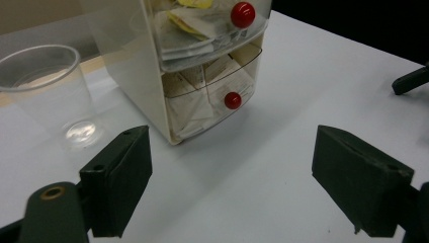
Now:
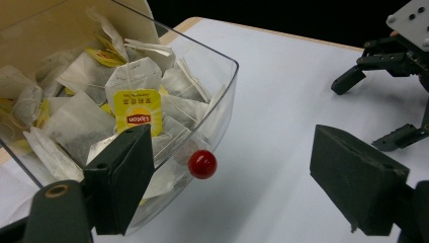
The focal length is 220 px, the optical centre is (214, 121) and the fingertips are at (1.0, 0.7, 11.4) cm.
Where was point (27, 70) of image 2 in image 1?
out of view
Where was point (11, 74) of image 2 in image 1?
out of view
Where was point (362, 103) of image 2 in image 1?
[420, 106]
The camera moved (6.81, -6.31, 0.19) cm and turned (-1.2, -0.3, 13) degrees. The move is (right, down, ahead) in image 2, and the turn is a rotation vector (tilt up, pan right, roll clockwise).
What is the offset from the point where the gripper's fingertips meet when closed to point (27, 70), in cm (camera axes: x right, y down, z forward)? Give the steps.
In image 1: out of view, so can't triangulate
Depth by eye ≈ 17.5 cm
Right of the camera = (x - centre x) · depth / focal length = (27 - 214) · 17.5 / 220 = -14.9 cm
Down from the camera = (y - centre y) · depth / focal length = (70 - 121) · 17.5 / 220 = -4.1 cm
From the fingertips = (right, down, depth) - fingertips = (-14.9, -4.1, 17.5) - (1.0, 0.7, 11.4) = (-15.9, -4.8, 6.1) cm
Between the fingers? no
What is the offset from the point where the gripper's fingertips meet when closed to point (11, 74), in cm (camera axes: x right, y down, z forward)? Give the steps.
In image 1: out of view, so can't triangulate
Depth by eye ≈ 16.3 cm
Right of the camera ≈ -15.2 cm
Down from the camera ≈ -3.5 cm
From the fingertips = (right, down, depth) - fingertips = (-15.2, -3.5, 16.3) - (1.0, 0.7, 11.4) = (-16.2, -4.2, 4.9) cm
Between the fingers? no
